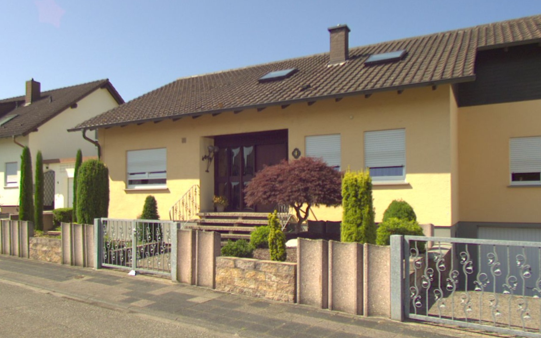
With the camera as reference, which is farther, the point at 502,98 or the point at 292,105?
the point at 502,98

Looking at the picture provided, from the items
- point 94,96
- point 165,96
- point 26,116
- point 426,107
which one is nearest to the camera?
point 426,107

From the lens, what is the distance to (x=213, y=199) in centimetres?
1436

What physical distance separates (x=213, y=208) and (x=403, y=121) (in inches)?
228

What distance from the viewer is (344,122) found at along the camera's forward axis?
1193 centimetres

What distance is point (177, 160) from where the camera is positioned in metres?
14.0

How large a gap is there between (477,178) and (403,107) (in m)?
3.76

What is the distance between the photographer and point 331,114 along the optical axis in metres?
12.1

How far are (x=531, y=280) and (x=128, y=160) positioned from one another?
12.5 m

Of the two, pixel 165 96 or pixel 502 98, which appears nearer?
pixel 502 98

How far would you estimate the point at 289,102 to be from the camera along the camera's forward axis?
41.4ft

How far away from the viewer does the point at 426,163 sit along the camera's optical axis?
36.4ft

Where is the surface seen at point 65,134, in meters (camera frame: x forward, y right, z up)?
(25.10, -11.99, 1.98)

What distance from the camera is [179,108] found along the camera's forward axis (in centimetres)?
1305

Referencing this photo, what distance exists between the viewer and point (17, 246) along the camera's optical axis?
35.7 feet

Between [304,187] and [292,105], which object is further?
[292,105]

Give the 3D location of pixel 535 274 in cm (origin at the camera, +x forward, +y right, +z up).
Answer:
(1314, 710, -280)

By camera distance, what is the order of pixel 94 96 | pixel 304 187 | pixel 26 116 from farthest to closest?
pixel 94 96
pixel 26 116
pixel 304 187

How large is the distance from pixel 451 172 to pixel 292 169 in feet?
12.5

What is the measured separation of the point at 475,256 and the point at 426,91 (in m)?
6.57

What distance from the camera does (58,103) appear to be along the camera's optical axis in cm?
2459

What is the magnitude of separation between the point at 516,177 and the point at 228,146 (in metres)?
8.05

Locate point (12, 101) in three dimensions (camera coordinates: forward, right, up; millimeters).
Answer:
(28004, -17066, 4392)
